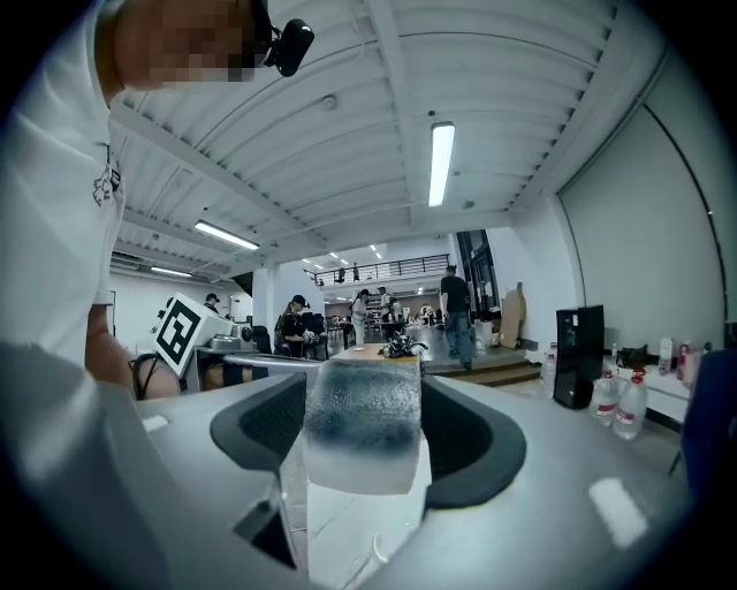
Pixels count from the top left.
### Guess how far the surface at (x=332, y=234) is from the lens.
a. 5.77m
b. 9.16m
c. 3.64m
c. 3.64m

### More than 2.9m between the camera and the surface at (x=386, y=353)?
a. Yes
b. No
b. No

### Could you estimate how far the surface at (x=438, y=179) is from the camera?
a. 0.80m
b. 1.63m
b. 1.63m

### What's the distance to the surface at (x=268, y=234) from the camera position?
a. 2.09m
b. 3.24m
b. 3.24m

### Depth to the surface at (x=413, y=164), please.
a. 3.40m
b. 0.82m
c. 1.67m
c. 1.67m

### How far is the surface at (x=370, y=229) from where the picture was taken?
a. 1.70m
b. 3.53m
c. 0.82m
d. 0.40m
b. 3.53m

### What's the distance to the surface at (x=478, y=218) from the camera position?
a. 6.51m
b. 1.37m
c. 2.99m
c. 2.99m

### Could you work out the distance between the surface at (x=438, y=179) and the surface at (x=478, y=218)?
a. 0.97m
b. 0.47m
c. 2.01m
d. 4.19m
c. 2.01m

